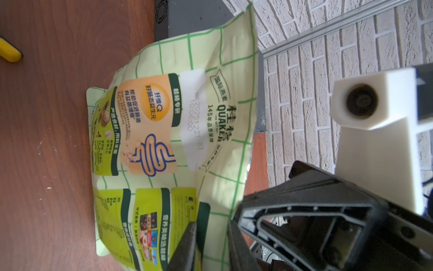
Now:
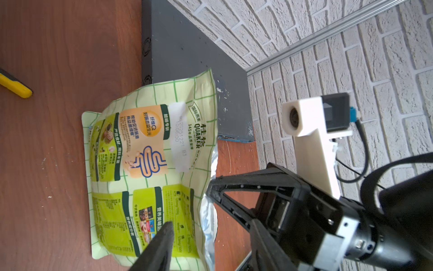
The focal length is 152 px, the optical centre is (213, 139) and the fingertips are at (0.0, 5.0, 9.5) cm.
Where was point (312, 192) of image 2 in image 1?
[392, 212]
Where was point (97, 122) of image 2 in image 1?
[100, 100]
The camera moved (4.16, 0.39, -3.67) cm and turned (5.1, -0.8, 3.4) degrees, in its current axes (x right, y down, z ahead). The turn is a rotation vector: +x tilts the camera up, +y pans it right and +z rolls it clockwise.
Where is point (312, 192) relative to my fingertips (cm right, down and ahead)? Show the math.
Same point in image 1: (392, 212)
Lens distortion: small
With the camera's turn undone = (392, 212) rotated by (-5.1, 0.8, -3.4) degrees = (410, 219)
Shift in x = 410 - 312 = 98 px
Pixels from centre = 410 - 213 = 197 px
Depth = (focal length · move right - pixels from centre · move ahead) / shift = (152 · 4.16 - 197 · (-3.67)) / 98 = (632.32 - (-722.99)) / 98 = 1355.31 / 98 = 13.8 cm
Right of the camera ≈ 9.0 cm
Down from the camera ≈ 4.5 cm
Offset = (right, down, depth) - fingertips = (9.0, 4.5, 13.8) - (0.0, 5.0, 9.5) = (9.0, -0.5, 4.3) cm
Would the fingertips close on that exact spot? no
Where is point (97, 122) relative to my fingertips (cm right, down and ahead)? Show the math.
Same point in image 1: (100, 100)
Lens distortion: small
With the camera's turn undone = (100, 100) rotated by (-5.1, 0.8, -3.4) degrees = (103, 121)
Shift in x = 103 - 97 = 6 px, too small to triangulate
Estimated depth ≈ 22.1 cm
Right of the camera = (x - centre x) · depth / focal length = (97 - 213) · 22.1 / 152 = -16.9 cm
Down from the camera = (y - centre y) · depth / focal length = (122 - 139) · 22.1 / 152 = -2.5 cm
Offset = (right, down, depth) - fingertips = (-16.9, -2.5, 22.1) - (0.0, 5.0, 9.5) = (-16.9, -7.5, 12.6) cm
Would the fingertips close on that exact spot? no
